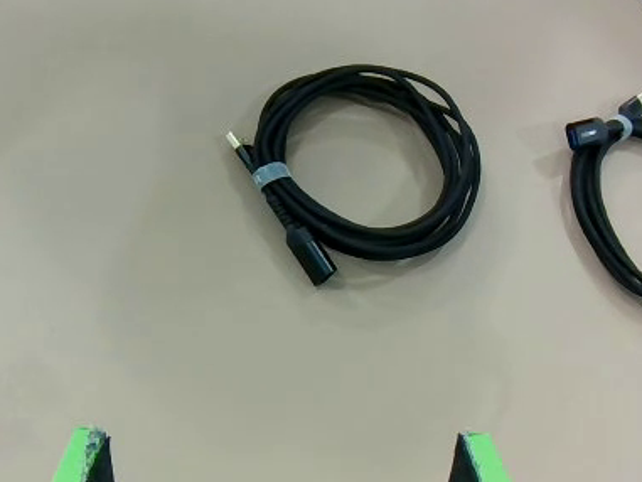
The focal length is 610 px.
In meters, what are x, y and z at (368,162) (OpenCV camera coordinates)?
(0.029, -0.048, 0.374)

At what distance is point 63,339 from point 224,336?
8.9cm

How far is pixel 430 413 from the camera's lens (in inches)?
12.44

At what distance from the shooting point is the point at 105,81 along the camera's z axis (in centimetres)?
37.9

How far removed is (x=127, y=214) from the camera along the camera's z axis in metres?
0.342

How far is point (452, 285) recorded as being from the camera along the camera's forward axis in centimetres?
34.8

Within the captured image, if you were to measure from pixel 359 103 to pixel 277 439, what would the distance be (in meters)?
0.217

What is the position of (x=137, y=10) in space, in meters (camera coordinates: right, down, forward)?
(-0.130, -0.168, 0.408)

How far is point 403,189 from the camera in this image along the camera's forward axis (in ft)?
1.212

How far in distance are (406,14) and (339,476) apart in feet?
1.060

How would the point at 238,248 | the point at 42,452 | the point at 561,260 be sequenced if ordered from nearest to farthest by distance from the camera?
the point at 42,452, the point at 238,248, the point at 561,260

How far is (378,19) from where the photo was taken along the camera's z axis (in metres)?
0.427

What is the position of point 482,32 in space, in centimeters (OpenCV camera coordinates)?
(12.4, -15.7, 43.5)

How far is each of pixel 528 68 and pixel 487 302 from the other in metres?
0.191

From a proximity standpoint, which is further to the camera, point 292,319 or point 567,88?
point 567,88

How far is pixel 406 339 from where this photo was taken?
33.2cm

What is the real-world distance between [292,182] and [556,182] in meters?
0.180

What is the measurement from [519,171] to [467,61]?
0.092 m

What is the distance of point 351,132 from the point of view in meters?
0.382

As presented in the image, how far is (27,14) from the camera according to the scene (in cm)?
40.0

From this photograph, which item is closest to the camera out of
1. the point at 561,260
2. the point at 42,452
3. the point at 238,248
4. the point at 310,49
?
the point at 42,452

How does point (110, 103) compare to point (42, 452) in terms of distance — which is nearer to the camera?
point (42, 452)
